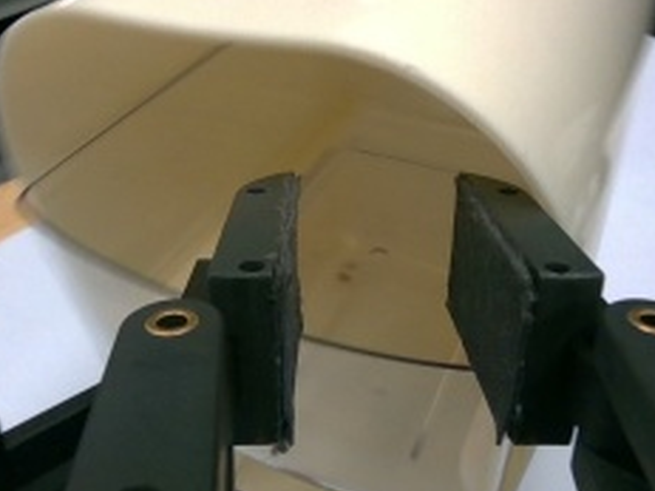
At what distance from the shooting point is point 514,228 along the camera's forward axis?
9.2 centimetres

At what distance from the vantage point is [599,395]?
0.077m

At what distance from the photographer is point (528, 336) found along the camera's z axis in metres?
0.081

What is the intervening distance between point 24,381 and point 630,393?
31.4cm

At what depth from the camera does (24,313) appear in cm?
34.8

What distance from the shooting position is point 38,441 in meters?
0.068

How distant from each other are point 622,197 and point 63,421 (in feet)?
1.254

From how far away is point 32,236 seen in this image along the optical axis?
1.310 feet

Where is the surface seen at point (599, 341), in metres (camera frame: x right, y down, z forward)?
(0.034, 0.012, 0.076)

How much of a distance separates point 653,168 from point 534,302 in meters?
0.376

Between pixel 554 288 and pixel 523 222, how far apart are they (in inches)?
0.70

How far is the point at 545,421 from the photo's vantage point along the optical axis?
3.41 inches

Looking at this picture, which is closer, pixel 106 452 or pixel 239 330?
pixel 106 452

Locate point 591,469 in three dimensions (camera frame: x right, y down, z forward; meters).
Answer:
(0.033, 0.028, 0.076)

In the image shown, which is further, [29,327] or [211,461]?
[29,327]

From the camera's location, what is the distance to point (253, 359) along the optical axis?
0.084m

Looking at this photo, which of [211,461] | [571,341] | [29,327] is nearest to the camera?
[211,461]
